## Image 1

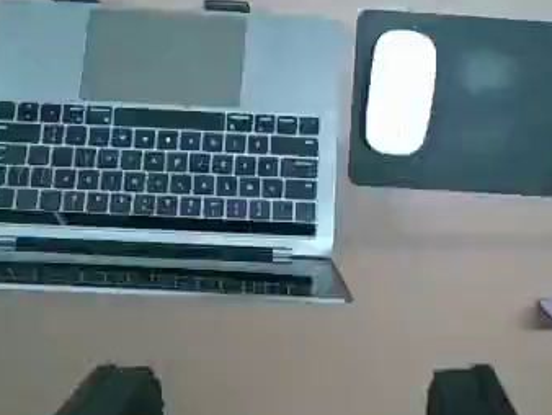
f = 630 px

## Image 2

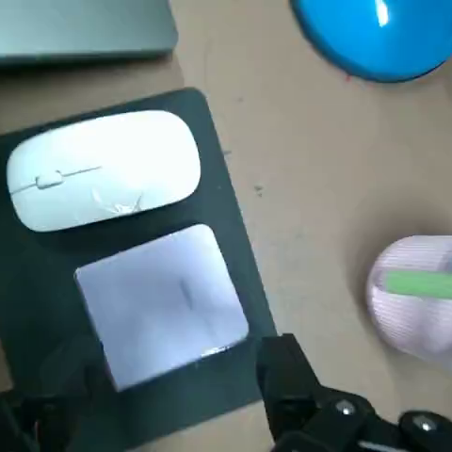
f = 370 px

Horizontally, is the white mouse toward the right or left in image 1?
right
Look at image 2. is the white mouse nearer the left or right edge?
left
